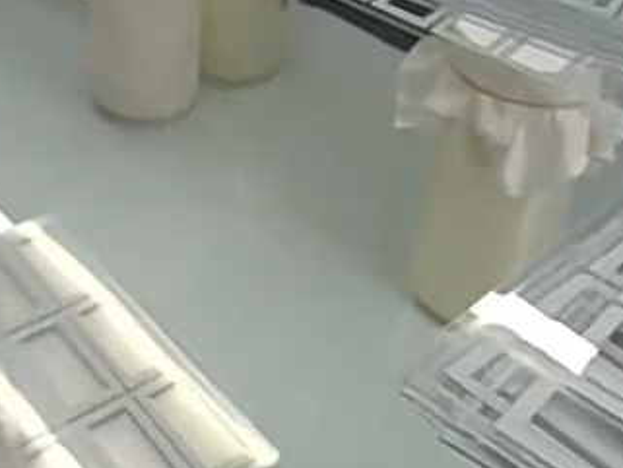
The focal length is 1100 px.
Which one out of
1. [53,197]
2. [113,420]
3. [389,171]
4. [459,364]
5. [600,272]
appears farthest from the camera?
[389,171]

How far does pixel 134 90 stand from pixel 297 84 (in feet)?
0.612

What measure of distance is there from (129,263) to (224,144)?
0.466 ft

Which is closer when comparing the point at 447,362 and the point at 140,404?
the point at 447,362

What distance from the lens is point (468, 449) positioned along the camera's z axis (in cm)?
39.1

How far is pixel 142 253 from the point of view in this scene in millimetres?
1019

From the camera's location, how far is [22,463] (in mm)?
631

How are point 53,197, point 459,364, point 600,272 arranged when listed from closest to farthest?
point 459,364 → point 600,272 → point 53,197

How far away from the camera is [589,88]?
0.661 meters

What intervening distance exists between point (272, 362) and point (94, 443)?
0.428 m

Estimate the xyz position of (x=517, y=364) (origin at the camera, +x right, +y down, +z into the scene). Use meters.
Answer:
(0.071, 0.045, 0.405)

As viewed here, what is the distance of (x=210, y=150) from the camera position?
102.7cm

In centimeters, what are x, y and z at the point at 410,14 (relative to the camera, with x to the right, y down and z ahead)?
(6.1, -13.6, 69.2)

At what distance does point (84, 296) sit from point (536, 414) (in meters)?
0.422

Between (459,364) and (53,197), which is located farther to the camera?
(53,197)

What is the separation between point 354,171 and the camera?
41.75 inches

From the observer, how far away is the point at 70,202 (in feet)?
3.199

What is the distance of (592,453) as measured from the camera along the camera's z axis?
15.07 inches

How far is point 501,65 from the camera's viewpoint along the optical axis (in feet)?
2.149

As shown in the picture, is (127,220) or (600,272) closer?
(600,272)

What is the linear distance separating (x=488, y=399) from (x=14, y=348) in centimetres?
38.6

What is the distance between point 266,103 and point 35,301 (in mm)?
377

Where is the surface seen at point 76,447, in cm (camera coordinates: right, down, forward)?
(-13.8, 12.6, 64.2)
